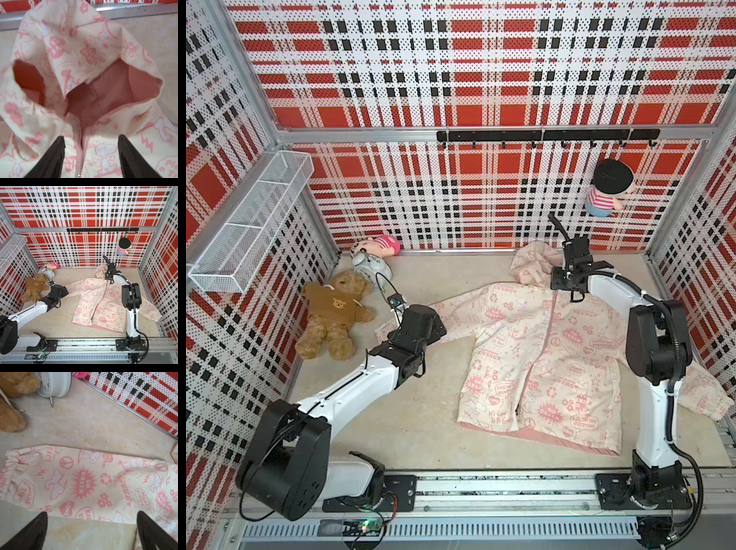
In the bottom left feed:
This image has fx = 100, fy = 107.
Relative to the end effector, the outstretched sleeve near (x=71, y=483) falls on the left.
Horizontally, the white clock near (x=53, y=384) is offset from the gripper to the left.
Projected onto the approach axis, the distance from the fingertips to the white clock near (x=53, y=384) comes to 0.21 metres.
The up/down offset of the white clock near (x=53, y=384) from the tool axis, in the end effector's frame, is 0.13 metres up.
